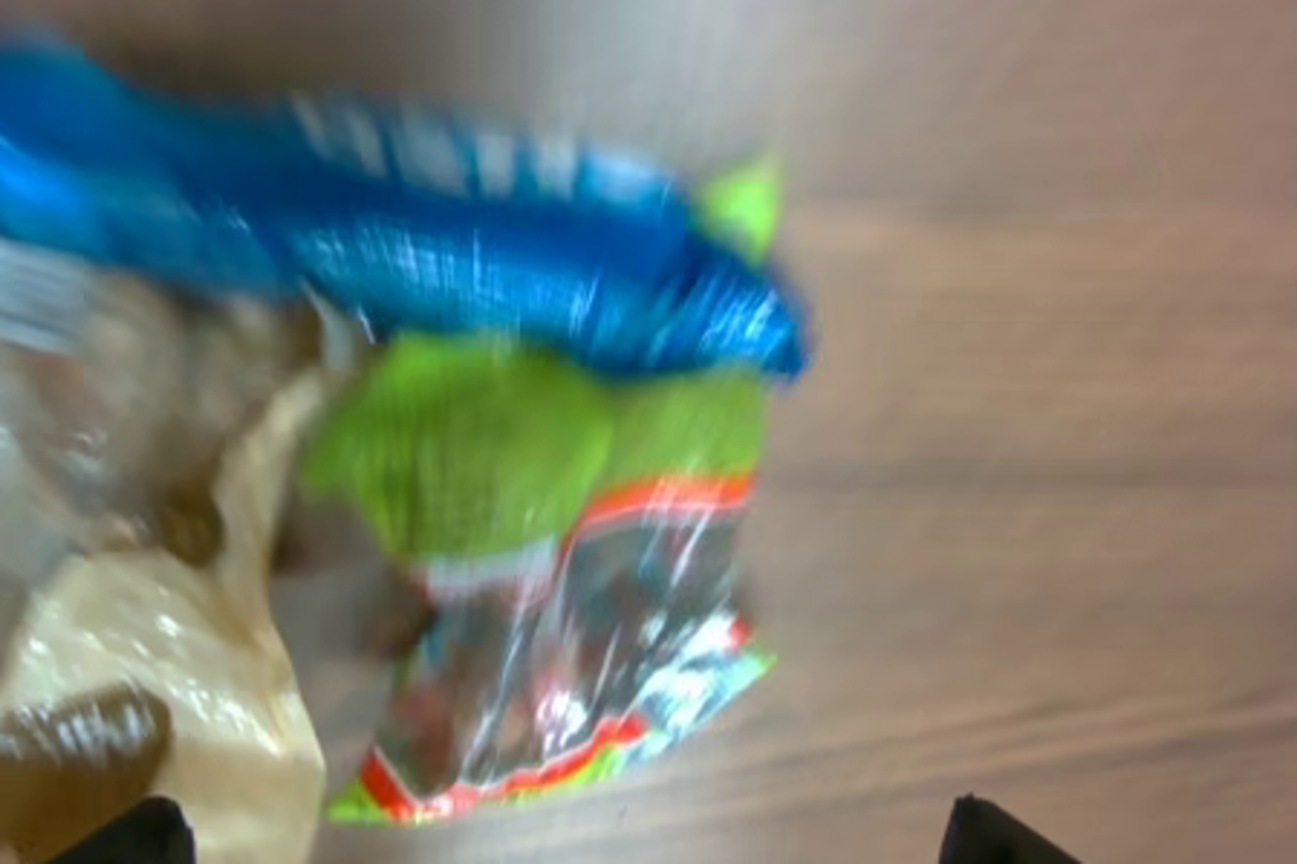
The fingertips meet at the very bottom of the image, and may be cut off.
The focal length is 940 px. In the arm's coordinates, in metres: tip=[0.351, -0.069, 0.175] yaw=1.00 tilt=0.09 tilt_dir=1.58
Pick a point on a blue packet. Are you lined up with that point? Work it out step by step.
Blue packet: at (460, 226)
Where the gripper would land: (502, 432)
Error right in the picture ≈ -0.009 m
Error up in the picture ≈ 0.047 m
Picture right, in the arm's axes = (cos(yaw), sin(yaw)) = (cos(1.00), sin(1.00)) = (0.540, 0.841)
Picture up, in the arm's axes = (-sin(yaw), cos(yaw)) = (-0.841, 0.540)
Move = error right × picture right + error up × picture up = -0.009 × (0.540, 0.841) + 0.047 × (-0.841, 0.540) = (-0.044, 0.018) m
Goal = tip + move = (0.351, -0.069) + (-0.044, 0.018) = (0.307, -0.051) m
Distance to move = √((-0.044)² + 0.018²) = 0.048 m
Lined up (within 0.02 m)? 0.048 ≥ 0.02, so no
